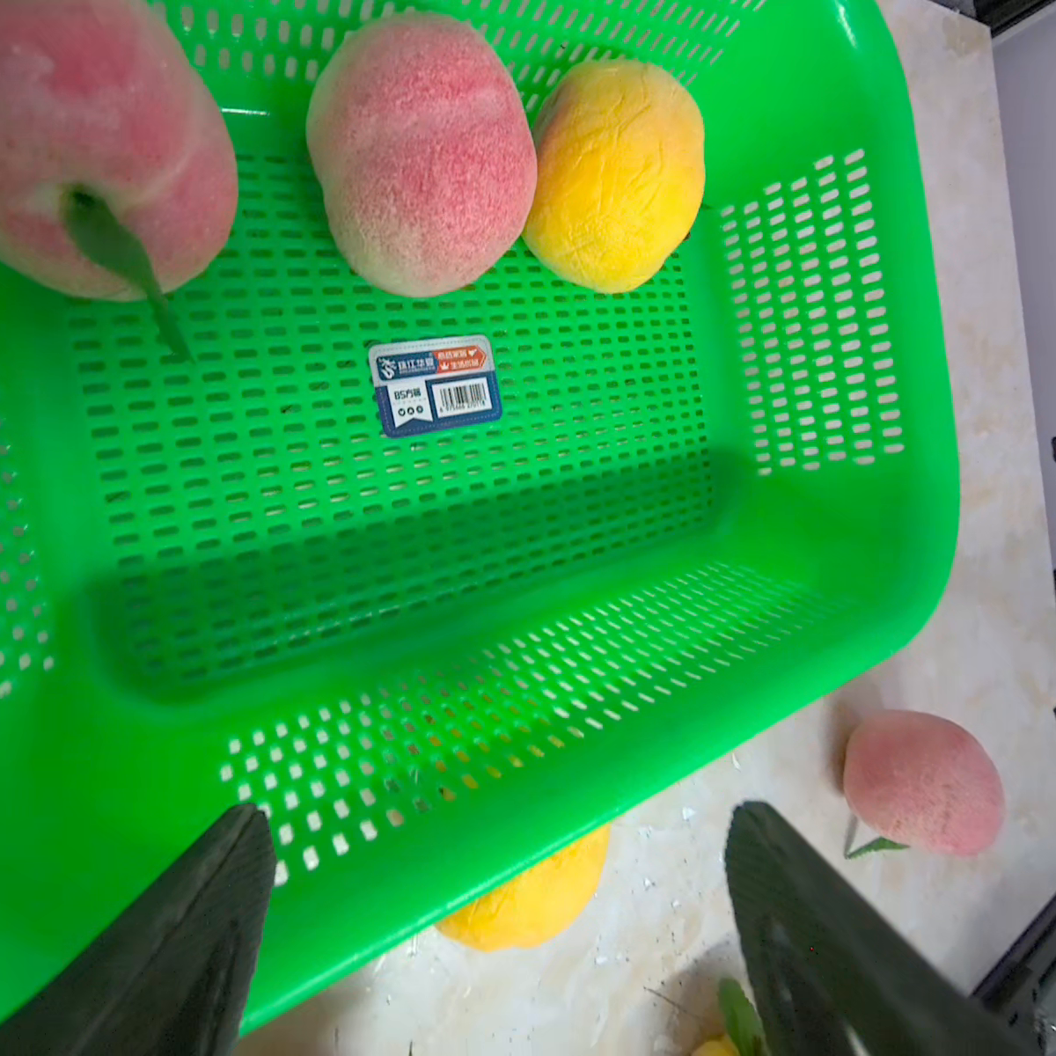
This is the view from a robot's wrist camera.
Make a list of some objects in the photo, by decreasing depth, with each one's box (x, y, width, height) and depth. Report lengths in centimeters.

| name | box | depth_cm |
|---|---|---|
| pink peach | [843, 711, 162, 144] | 32.2 |
| yellow fruit | [524, 60, 181, 233] | 21.2 |
| yellow fruit | [437, 827, 172, 125] | 18.4 |
| pink peach | [307, 13, 230, 284] | 16.8 |

